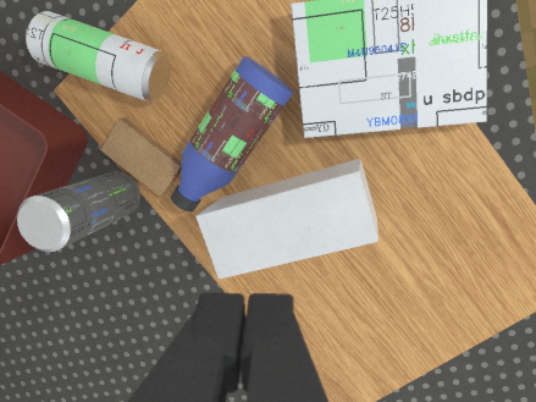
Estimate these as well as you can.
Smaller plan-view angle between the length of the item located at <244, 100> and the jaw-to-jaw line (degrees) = 55
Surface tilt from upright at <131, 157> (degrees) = 90
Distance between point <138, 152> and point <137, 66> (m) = 0.10
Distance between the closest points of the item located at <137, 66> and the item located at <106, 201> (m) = 0.09
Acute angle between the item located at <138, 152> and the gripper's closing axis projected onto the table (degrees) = 37
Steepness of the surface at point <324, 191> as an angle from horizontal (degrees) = 0
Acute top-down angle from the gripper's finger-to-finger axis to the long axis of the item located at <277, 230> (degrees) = 18
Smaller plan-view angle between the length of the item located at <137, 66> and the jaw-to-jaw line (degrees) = 17
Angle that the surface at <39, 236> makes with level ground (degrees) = 0
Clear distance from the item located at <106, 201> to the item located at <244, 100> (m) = 0.05
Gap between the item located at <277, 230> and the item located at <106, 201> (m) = 0.10
